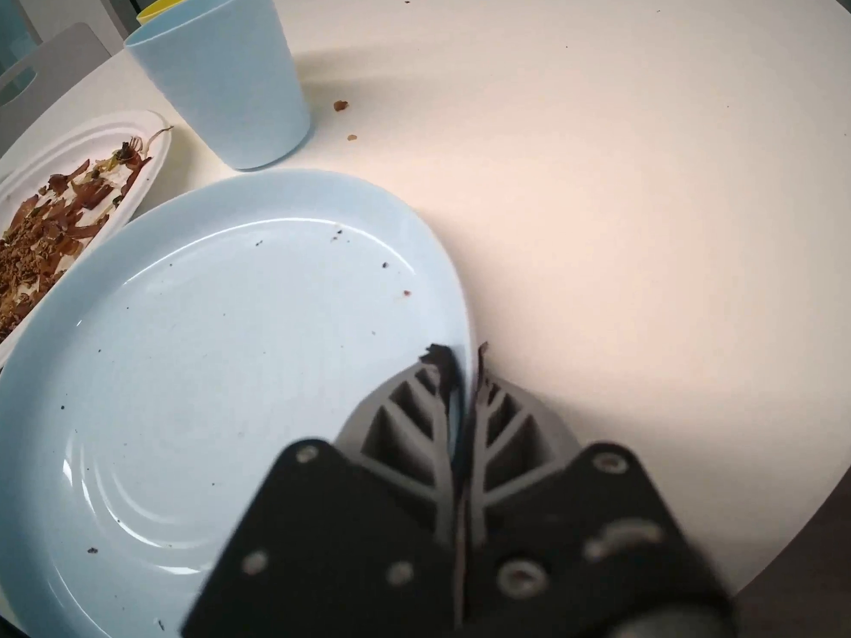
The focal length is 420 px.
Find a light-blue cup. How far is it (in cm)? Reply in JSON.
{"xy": [216, 52], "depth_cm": 16.9}
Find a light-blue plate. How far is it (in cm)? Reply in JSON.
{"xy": [224, 333], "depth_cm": 15.1}
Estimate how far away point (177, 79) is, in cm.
17.3
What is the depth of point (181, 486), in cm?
11.5
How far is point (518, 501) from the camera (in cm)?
6.8
